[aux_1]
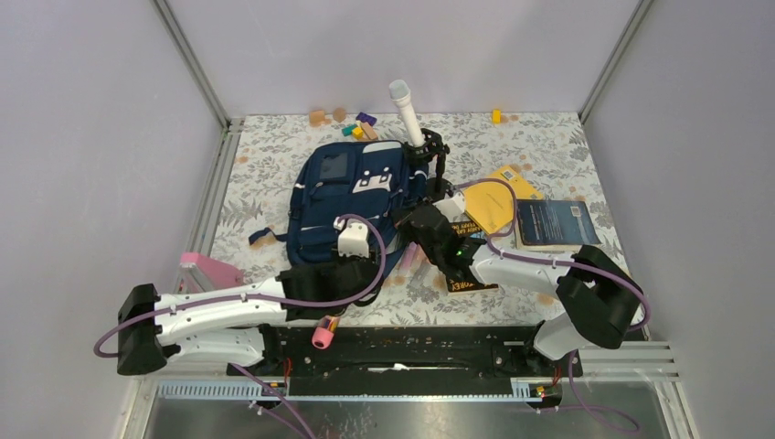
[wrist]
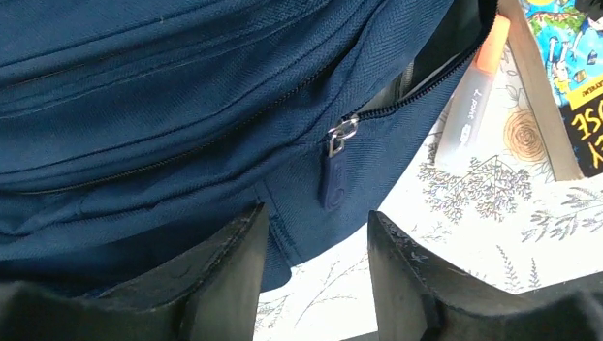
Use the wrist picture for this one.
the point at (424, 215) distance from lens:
284 millimetres.
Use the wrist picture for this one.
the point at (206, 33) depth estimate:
133 millimetres.
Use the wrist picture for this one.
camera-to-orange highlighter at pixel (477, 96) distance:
282 millimetres.
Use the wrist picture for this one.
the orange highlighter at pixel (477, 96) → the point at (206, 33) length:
213 millimetres.
